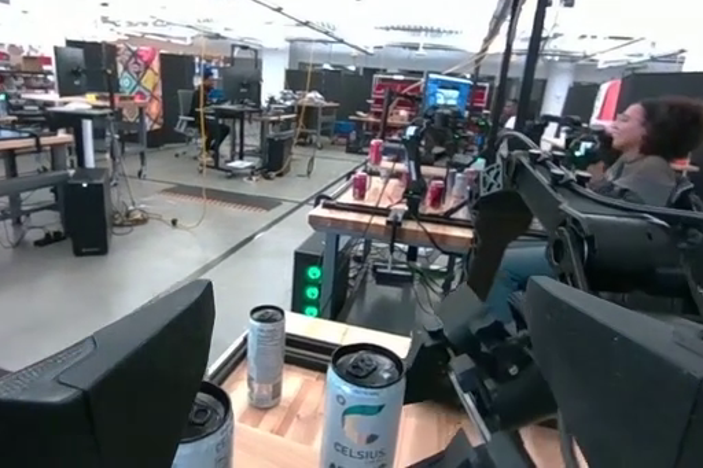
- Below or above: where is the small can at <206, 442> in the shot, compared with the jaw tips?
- below
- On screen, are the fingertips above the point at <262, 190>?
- no
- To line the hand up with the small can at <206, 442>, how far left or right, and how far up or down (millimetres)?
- 78 mm left; 144 mm down
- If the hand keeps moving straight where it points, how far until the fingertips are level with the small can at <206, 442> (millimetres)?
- 95 mm
